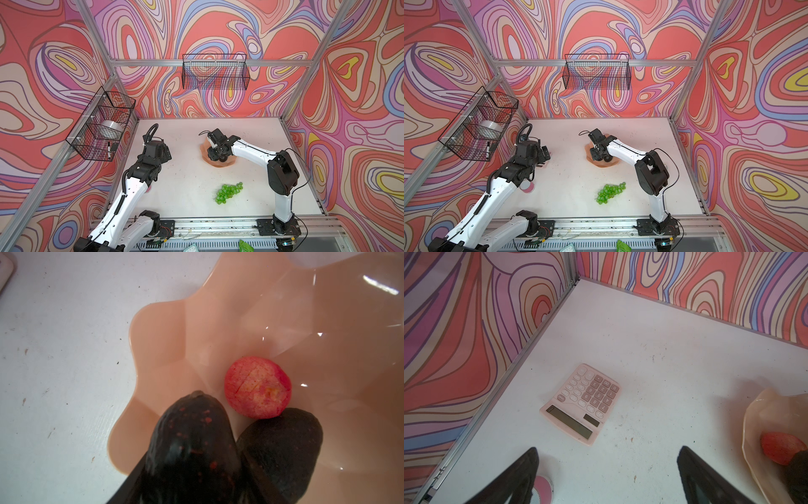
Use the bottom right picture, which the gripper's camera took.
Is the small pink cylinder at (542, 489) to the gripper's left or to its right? Left, no doubt.
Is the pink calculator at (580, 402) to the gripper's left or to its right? Left, no doubt.
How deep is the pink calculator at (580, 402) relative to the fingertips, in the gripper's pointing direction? Still 18.1cm.
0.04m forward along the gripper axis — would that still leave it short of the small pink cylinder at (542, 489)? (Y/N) Y
